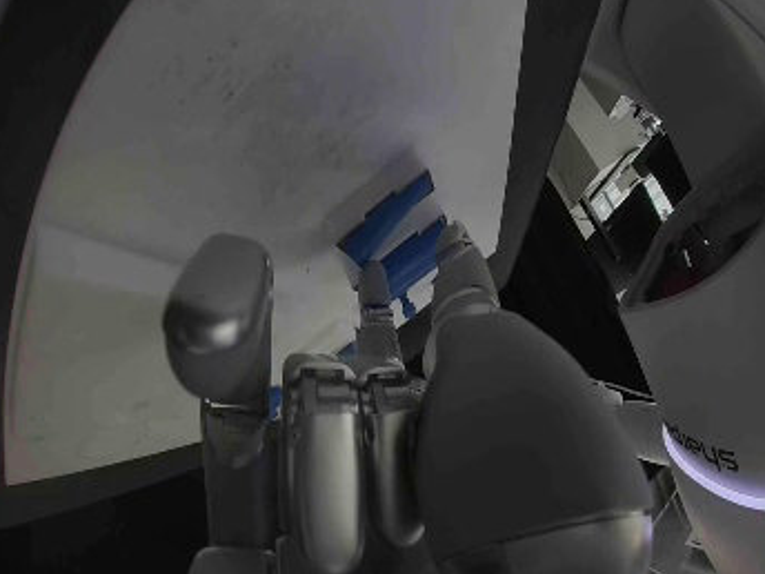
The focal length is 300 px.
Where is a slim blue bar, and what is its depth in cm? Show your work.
Pixel: (392, 210)
Endpoints: (349, 256), (429, 176)
Size in pixels = √((429 − 349)² + (256 − 176)²) = 113 px
Real size ≈ 5.2 cm
Depth = focal length × real size / size in pixels = 300 × 5.2 / 113 = 13.8 cm
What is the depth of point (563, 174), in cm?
139.6
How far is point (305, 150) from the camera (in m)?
0.100
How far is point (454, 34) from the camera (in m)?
0.094
